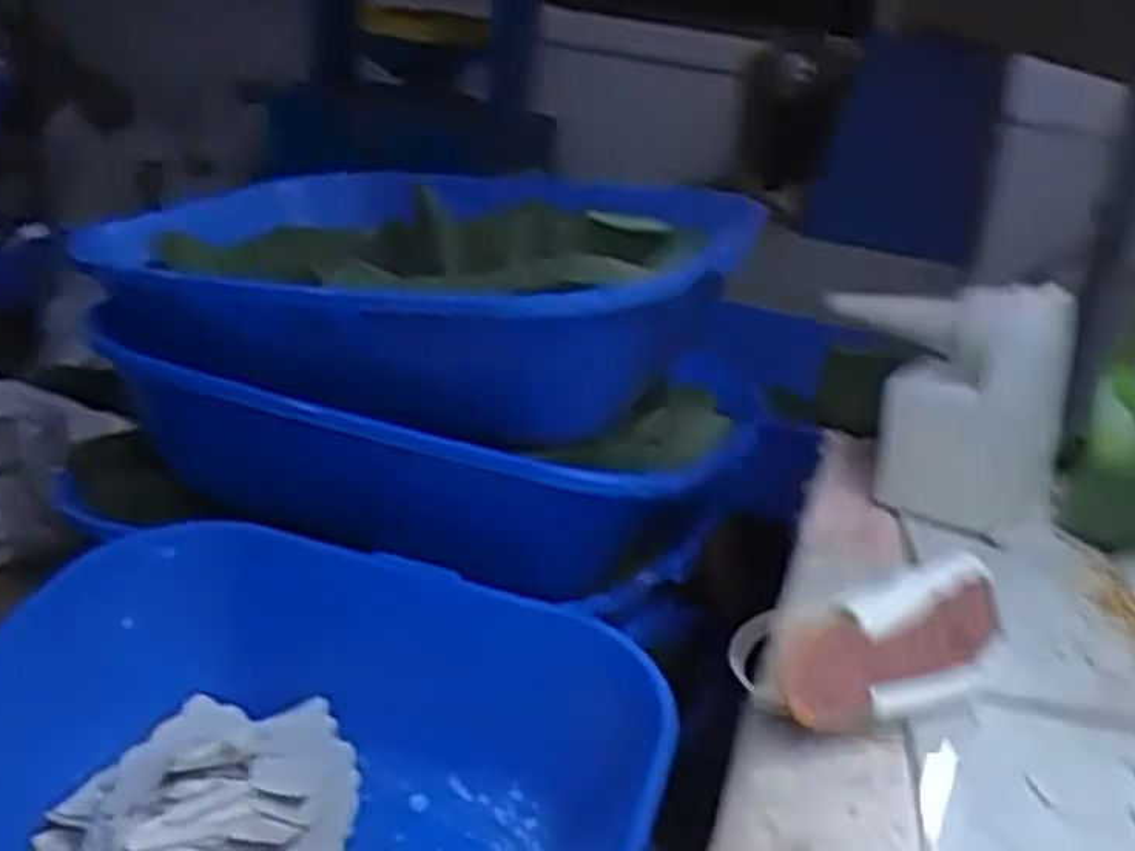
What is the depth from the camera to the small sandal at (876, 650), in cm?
75.8
